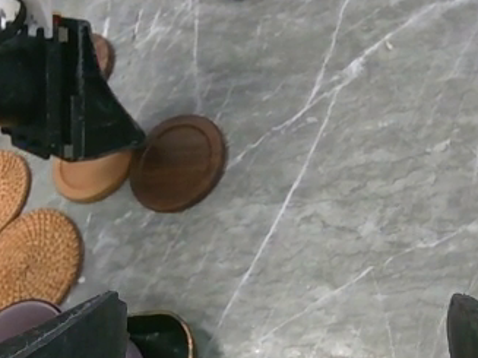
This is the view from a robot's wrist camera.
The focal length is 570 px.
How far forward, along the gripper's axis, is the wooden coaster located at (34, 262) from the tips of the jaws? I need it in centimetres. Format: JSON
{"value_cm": 21.5}
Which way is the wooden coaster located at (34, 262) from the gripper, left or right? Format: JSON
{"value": "left"}
